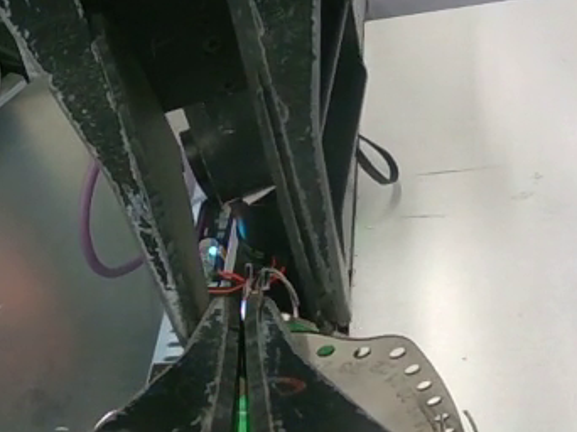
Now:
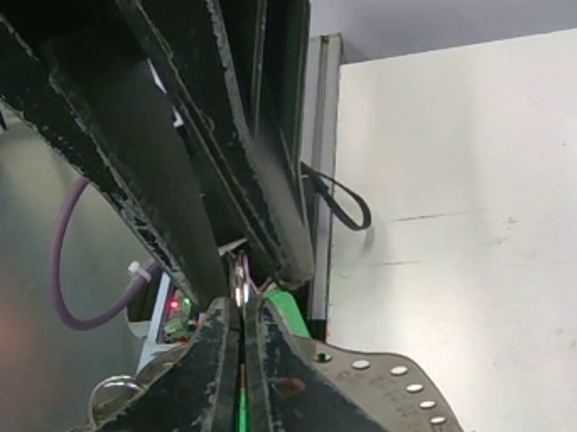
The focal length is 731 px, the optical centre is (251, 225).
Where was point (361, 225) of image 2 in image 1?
[389, 179]
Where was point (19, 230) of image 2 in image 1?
[43, 181]
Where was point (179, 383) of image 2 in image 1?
on the gripper
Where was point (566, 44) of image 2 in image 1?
out of view
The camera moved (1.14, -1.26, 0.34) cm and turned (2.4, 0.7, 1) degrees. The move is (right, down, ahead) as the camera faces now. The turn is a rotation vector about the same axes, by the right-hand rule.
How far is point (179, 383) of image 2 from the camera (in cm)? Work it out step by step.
In image 1: it moves with the camera, so can't triangulate
Depth ≈ 9.6 cm
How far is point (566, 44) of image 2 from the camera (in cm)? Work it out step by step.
In image 1: out of view, so can't triangulate
Depth ≈ 61.2 cm
